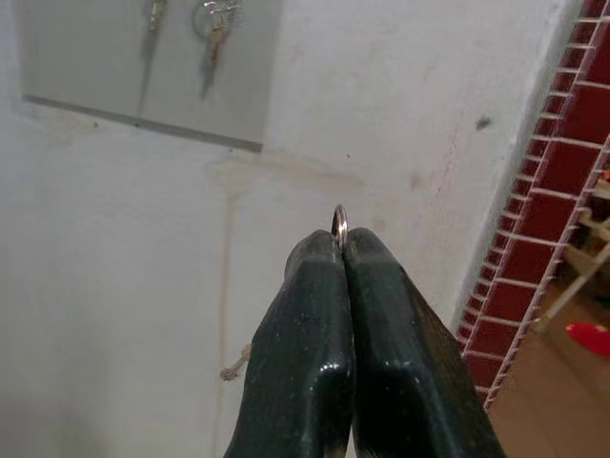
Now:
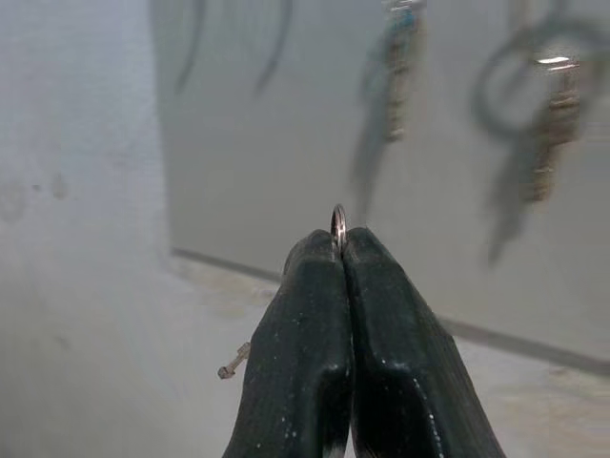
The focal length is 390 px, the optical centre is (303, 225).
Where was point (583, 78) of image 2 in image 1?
[227, 17]
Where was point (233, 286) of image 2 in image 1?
[72, 121]
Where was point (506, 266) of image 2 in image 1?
[208, 100]
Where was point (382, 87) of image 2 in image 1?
[153, 8]
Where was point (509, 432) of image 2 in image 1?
[215, 185]
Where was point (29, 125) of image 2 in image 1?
out of view
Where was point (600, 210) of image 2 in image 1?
[236, 73]
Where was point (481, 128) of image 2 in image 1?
[195, 34]
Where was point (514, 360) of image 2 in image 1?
[215, 147]
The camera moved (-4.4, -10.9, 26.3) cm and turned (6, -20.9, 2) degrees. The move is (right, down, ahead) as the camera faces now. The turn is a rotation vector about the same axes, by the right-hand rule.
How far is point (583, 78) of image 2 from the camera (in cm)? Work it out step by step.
Same point in image 1: (227, 17)
Lens distortion: small
With the camera's turn undone = (227, 17) rotated by (-6, 20.9, -2) degrees = (365, 68)
Shift in x = 365 - 583 = -218 px
Pixels from centre = 365 - 303 = 62 px
Depth = (focal length * move right - pixels from centre * move ahead) / shift = (390 * (-4.4) - 62 * 26.3) / (-218) = (-1716 - 1630.6) / (-218) = -3346.6 / (-218) = 15.4 cm
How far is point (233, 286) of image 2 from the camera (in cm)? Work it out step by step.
Same point in image 1: (72, 121)
Lens distortion: small
With the camera's turn undone = (72, 121) rotated by (-6, 20.9, -2) degrees = (236, 179)
Shift in y = 179 - 286 = -107 px
Pixels from centre = 179 - 225 = -46 px
Depth = (focal length * move down - pixels from centre * move ahead) / shift = (390 * (-10.9) - (-46) * 26.3) / (-107) = (-4251 - (-1209.8)) / (-107) = -3041.2 / (-107) = 28.4 cm
